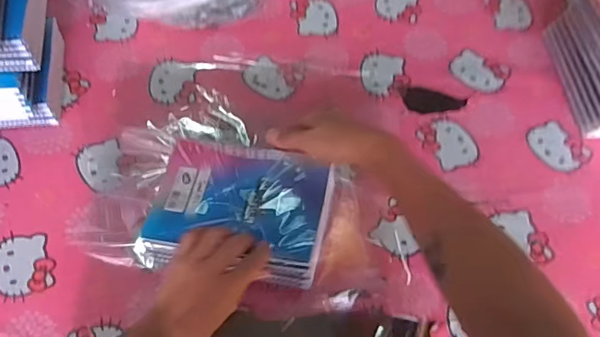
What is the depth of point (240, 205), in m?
0.566
